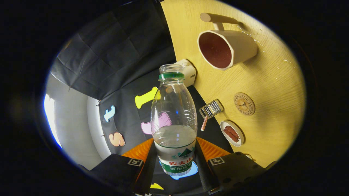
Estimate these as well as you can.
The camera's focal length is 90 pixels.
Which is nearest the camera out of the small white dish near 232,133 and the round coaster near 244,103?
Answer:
The round coaster, I think.
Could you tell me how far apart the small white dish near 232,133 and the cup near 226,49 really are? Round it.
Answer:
52 cm
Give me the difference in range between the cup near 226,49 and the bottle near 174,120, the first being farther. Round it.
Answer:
Around 3 cm, I think.
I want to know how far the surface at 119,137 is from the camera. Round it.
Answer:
It's 78 cm away.
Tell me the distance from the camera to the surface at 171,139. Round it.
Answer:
Roughly 10 cm from the viewpoint.
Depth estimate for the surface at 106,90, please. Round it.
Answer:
Approximately 96 cm.
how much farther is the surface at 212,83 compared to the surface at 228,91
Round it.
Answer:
Depth difference is 9 cm.
